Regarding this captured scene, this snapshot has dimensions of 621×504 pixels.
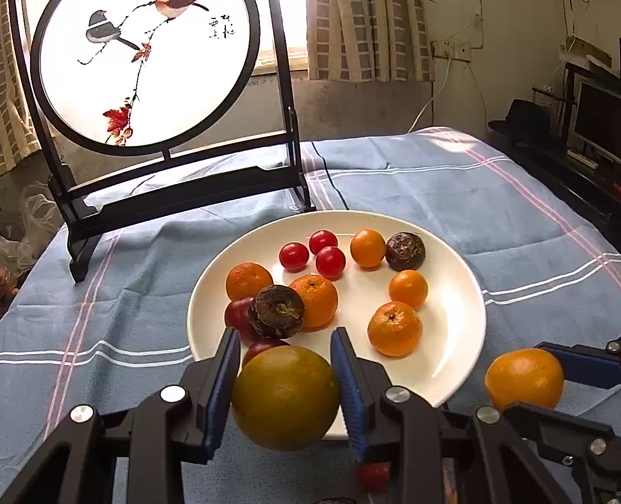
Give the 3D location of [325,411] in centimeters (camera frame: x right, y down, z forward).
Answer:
(0.5, 5.0, 8.9)

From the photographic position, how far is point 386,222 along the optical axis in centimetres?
33.9

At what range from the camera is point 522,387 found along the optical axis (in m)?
0.100

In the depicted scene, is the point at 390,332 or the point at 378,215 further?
the point at 378,215

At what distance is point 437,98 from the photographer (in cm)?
103.4

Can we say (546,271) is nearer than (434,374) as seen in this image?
No

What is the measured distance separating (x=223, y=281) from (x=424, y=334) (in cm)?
19.2

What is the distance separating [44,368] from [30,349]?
4.7 cm

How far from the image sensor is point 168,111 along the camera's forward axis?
1.090ft

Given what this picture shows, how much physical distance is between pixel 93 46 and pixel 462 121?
4.186 feet

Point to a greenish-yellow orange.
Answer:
(286, 396)

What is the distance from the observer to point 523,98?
3.470ft

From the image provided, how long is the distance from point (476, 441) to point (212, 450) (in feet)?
0.223

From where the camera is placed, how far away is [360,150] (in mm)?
595

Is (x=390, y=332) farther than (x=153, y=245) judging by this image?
No

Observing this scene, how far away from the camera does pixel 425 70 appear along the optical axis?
2.760 ft

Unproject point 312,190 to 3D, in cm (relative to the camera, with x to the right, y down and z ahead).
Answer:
(0.3, -9.7, 48.2)

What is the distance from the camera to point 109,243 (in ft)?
1.307

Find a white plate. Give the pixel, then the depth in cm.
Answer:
(458, 347), 21.5 cm
